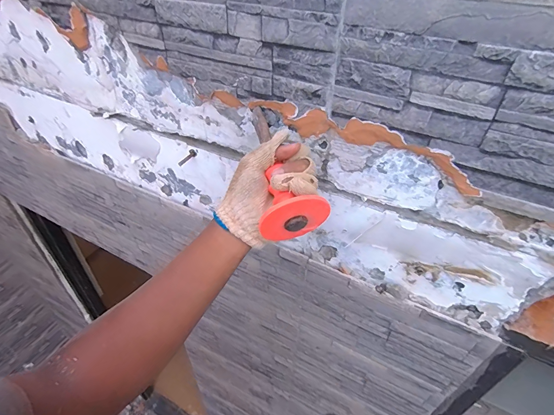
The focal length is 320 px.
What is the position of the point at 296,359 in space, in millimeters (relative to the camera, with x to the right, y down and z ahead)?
(46, 362, 760)

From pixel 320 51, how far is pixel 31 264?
203.4cm

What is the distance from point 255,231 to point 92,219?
705 mm

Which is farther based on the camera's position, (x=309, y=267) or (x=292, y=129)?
(x=309, y=267)

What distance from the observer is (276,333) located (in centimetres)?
72.9

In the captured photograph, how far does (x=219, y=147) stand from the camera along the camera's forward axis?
1.657 feet

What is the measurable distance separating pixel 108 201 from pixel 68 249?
2.643 feet

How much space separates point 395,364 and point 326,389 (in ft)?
0.89

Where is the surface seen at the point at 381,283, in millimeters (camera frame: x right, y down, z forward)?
(161, 117, 492)

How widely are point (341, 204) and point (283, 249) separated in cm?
14.7

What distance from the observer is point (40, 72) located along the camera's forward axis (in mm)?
622

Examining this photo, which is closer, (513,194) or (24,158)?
(513,194)

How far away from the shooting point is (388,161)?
379 millimetres

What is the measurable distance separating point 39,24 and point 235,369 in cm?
96.9

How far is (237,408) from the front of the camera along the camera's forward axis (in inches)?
47.76

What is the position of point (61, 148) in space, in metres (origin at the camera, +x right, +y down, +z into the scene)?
(-0.512, -0.139, 0.757)

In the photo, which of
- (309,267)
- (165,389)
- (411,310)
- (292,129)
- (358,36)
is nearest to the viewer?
(358,36)

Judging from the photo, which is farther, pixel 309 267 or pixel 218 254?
pixel 309 267

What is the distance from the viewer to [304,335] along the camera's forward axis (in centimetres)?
67.5

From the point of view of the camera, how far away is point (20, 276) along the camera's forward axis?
1740 mm

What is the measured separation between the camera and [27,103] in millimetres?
712

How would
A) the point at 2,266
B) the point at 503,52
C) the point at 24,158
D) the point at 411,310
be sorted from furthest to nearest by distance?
1. the point at 2,266
2. the point at 24,158
3. the point at 411,310
4. the point at 503,52

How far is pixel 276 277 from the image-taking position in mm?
605
